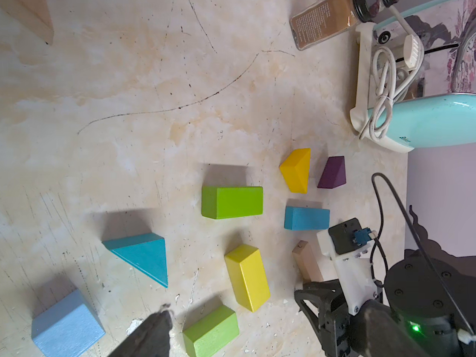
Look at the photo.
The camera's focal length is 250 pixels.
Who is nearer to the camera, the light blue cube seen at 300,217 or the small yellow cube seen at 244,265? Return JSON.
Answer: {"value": "small yellow cube"}
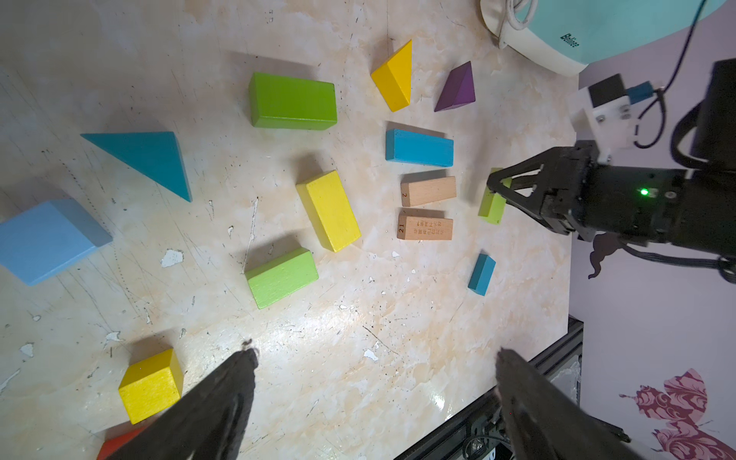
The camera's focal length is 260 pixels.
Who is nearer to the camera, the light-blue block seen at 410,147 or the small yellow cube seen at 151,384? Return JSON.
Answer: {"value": "small yellow cube"}
